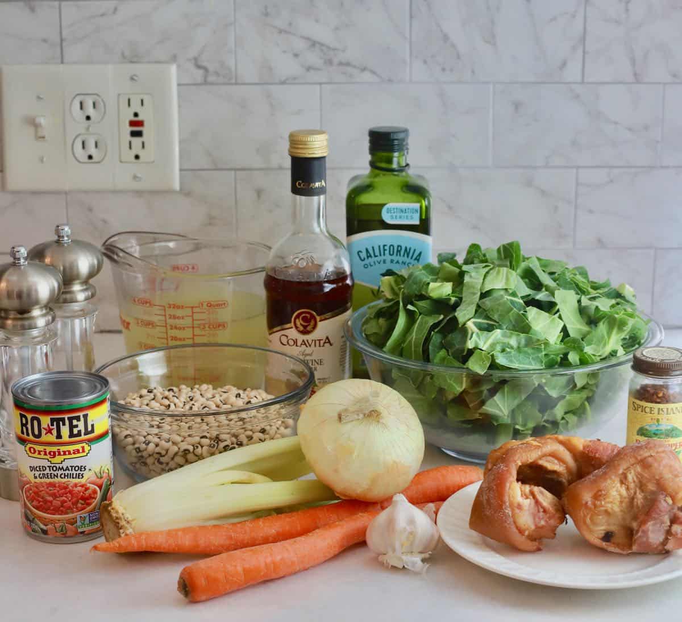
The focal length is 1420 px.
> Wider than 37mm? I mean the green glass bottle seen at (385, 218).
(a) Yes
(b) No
(a)
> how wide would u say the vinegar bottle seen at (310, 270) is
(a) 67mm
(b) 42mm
(a)
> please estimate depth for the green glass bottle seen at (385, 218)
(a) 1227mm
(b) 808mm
(a)
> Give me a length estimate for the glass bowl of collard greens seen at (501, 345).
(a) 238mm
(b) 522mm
(a)
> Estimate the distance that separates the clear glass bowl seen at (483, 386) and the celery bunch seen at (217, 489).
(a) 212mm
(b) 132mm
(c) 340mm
(a)
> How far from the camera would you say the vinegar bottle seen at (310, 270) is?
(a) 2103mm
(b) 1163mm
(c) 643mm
(b)
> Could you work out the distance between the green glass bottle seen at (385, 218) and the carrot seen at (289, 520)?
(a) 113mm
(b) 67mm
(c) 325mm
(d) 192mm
(c)
